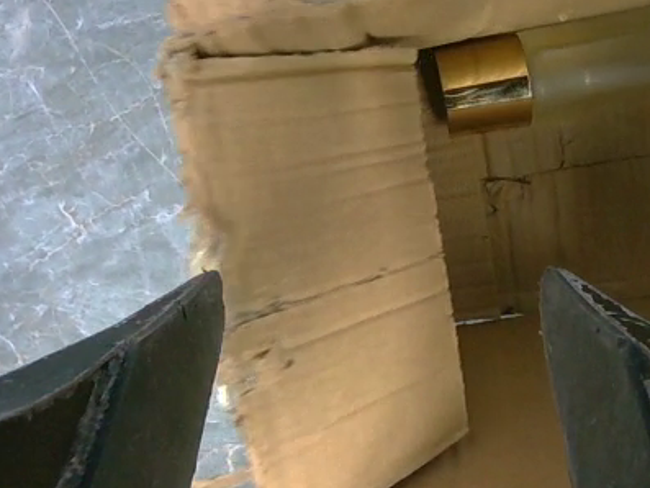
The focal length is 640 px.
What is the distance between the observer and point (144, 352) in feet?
0.348

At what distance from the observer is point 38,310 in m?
0.379

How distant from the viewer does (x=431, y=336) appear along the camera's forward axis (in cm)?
20.3

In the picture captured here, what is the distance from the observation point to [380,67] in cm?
18.8

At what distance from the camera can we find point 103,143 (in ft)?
1.144

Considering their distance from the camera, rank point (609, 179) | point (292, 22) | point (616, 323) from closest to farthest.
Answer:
point (616, 323) → point (292, 22) → point (609, 179)

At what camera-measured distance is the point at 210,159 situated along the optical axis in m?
0.163

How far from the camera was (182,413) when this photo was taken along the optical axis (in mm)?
125

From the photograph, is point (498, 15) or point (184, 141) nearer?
point (184, 141)

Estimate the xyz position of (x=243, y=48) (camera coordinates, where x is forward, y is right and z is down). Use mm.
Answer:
(161, -20, -49)

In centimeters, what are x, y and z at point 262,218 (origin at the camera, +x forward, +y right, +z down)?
(17.1, -1.6, -0.7)

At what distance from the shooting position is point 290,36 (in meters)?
0.159

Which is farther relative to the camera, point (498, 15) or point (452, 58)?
point (452, 58)

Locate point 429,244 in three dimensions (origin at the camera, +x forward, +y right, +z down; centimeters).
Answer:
(20.0, 3.3, 0.0)

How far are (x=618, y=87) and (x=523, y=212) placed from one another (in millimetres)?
74

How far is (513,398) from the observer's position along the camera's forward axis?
240 mm

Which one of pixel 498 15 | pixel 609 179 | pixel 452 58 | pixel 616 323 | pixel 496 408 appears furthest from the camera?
pixel 609 179

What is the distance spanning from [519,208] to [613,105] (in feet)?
0.218

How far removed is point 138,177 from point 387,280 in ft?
0.666

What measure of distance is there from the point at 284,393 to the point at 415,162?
78 mm

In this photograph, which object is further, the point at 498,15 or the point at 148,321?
the point at 498,15

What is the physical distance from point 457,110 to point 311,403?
0.149m

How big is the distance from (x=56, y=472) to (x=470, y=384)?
20.2cm
